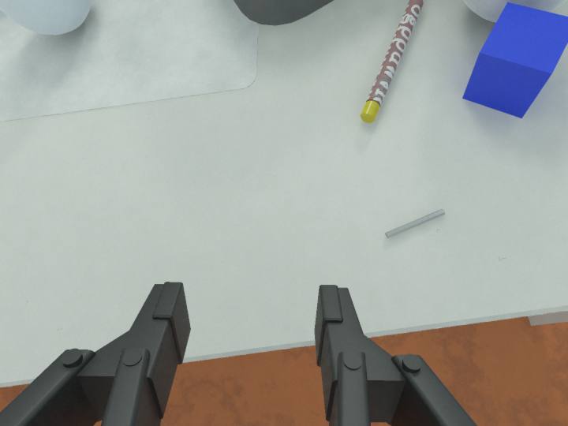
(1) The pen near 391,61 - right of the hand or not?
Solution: Yes.
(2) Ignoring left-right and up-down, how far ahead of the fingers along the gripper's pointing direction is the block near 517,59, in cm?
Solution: Around 9.8 cm.
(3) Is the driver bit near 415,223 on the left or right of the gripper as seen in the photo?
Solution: Right.
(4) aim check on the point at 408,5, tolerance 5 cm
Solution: No.
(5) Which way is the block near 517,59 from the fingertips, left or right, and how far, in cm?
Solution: 11.9 cm right.
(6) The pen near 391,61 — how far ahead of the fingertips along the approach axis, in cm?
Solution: Around 14.6 cm.
